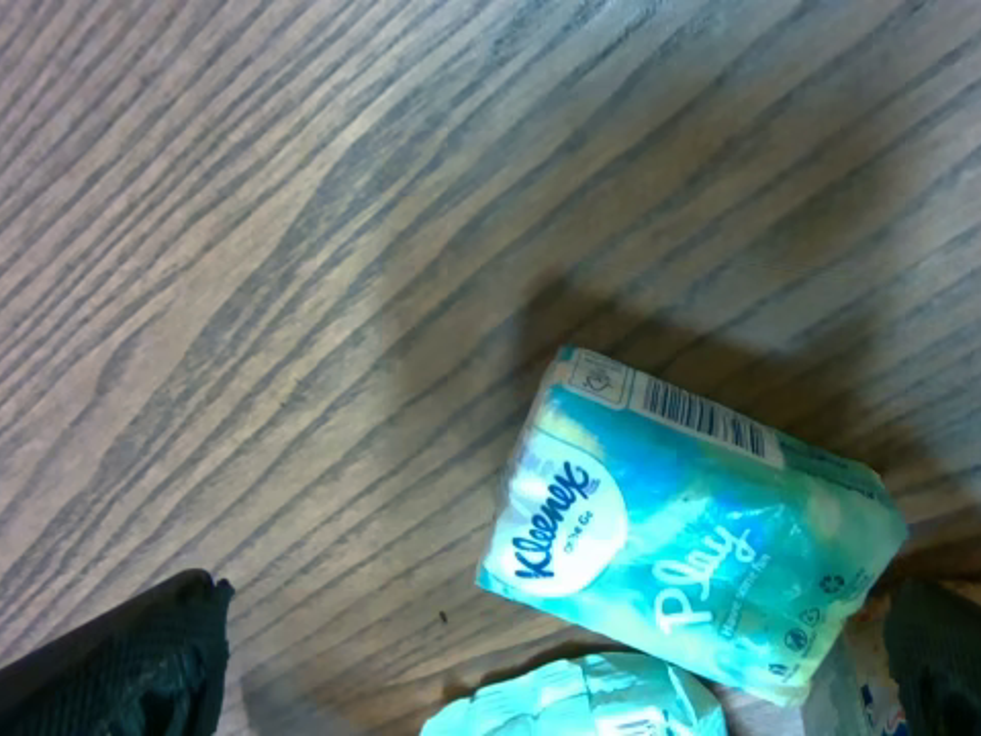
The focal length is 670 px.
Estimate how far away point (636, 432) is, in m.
0.125
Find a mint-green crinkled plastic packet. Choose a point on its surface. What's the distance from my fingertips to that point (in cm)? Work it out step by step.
Where the fingertips would meet: pixel (571, 608), depth ≈ 9.5 cm
Mint-green crinkled plastic packet: pixel (693, 534), depth ≈ 12.7 cm
Forward = object depth - fingertip depth = 12.7 - 9.5 = 3.2 cm
Right of the fingertips ≈ 2.3 cm
Down from the fingertips ≈ -0.2 cm
Total distance = sqrt(forward^2 + right^2 + down^2) = sqrt(3.2^2 + 2.3^2 + (-0.2)^2) = 3.9 cm
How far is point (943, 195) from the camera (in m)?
0.123
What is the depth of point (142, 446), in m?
0.176
